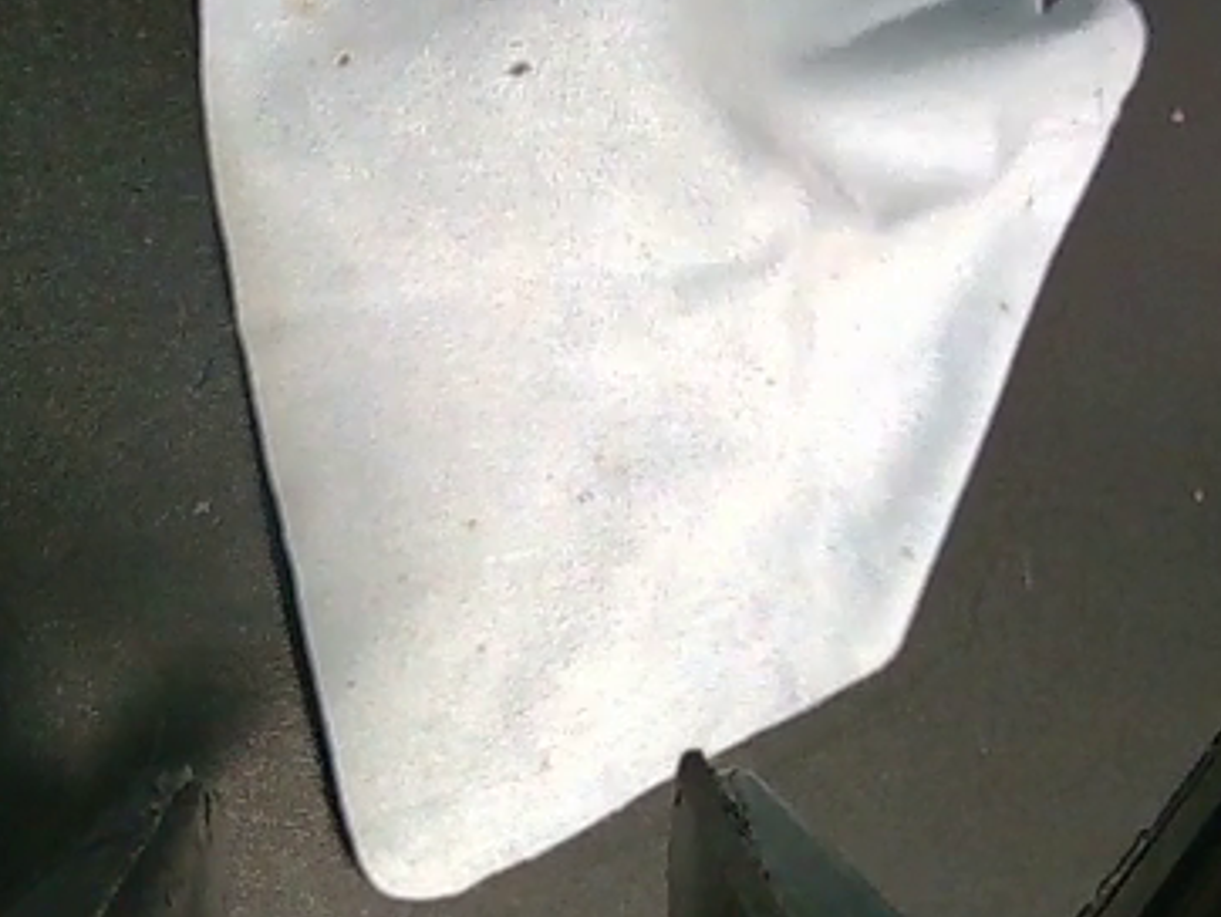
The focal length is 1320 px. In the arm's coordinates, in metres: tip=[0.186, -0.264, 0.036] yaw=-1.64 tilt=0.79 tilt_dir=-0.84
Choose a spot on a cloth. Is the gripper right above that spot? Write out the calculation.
Cloth: at (662, 85)
Going straight down, the gripper lands at: (274, 767)
Error right in the image ≈ 0.043 m
Error up in the image ≈ 0.070 m
Image right, in the arm's axes = (cos(yaw), sin(yaw)) = (cos(-1.64), sin(-1.64)) = (-0.069, -0.998)
Image up, in the arm's axes = (-sin(yaw), cos(yaw)) = (0.998, -0.069)
Move = error right · image right + error up · image up = 0.043 · (-0.069, -0.998) + 0.070 · (0.998, -0.069) = (0.067, -0.048) m
New position = tip + move = (0.186, -0.264) + (0.067, -0.048) = (0.253, -0.312) m
Length of the move = √(0.067² + (-0.048)²) = 0.082 m
Lined up (within 0.02 m)? 0.082 ≥ 0.02, so no
